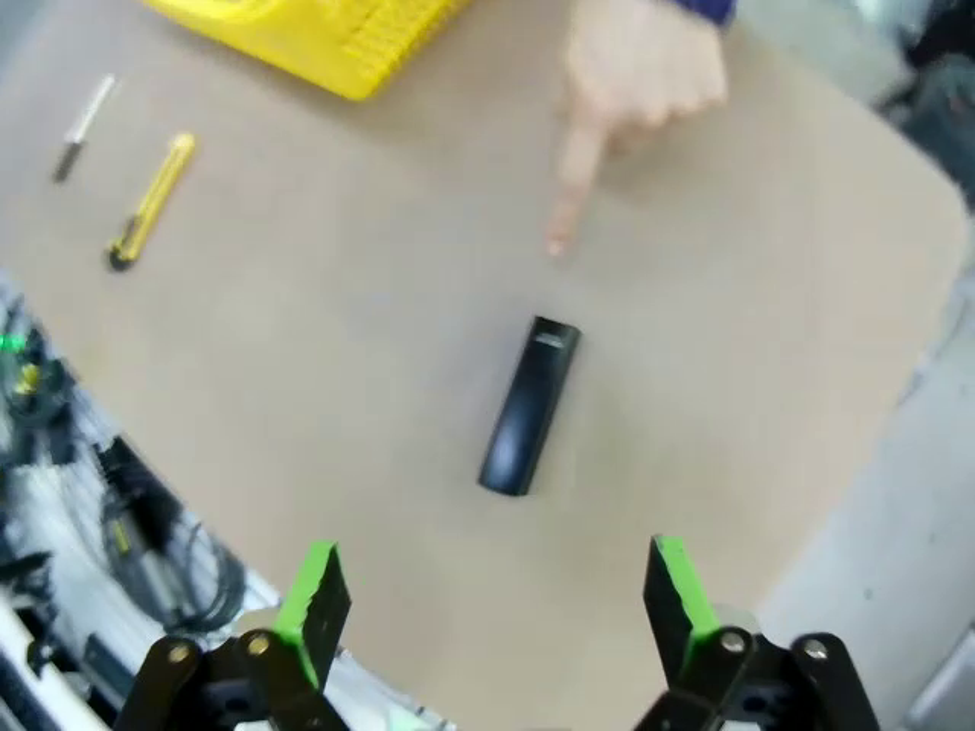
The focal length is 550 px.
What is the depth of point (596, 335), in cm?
36.7
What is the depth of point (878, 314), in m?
0.33
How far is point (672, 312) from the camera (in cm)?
35.9
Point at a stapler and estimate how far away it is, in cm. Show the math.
Position in the image: (529, 404)
Edge pixels: (499, 494), (558, 322)
Size in the image = sqrt((558 - 499)^2 + (494 - 322)^2) = 182 px
Real size: about 11.1 cm
Distance = focal length * real size / size in the image = 550 * 11.1 / 182 = 33.5 cm
